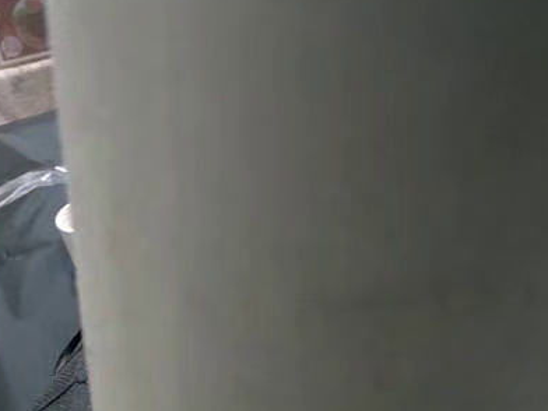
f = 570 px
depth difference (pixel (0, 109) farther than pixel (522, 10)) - 883 millimetres
